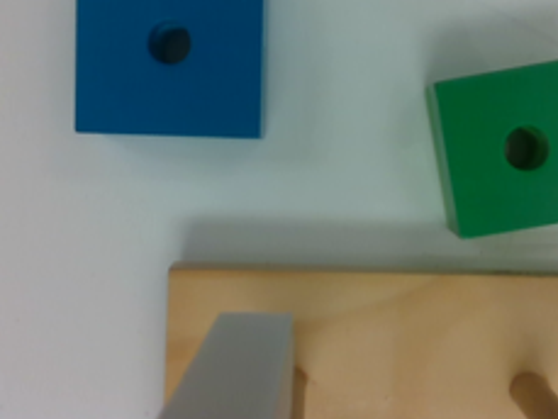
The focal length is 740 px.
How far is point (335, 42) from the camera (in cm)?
30.4
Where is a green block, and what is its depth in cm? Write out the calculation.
Location: (520, 132)
Endpoints: (509, 69), (536, 225)
Size in the image = √((536 − 509)² + (225 − 69)²) = 158 px
Actual size ≈ 5.8 cm
Distance from the camera = focal length × actual size ÷ size in the image = 740 × 5.8 ÷ 158 = 27.2 cm
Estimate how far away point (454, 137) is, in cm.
27.6
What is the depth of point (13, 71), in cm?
30.4
